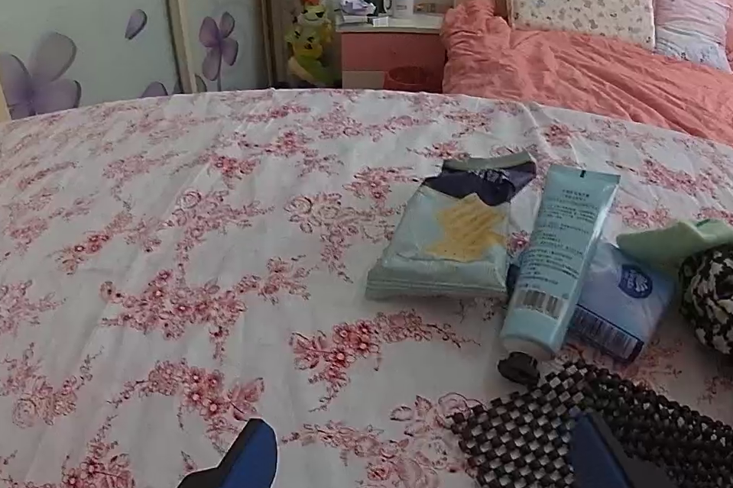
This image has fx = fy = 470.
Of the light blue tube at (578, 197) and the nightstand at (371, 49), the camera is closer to the light blue tube.
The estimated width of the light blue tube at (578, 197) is 2.8 centimetres.
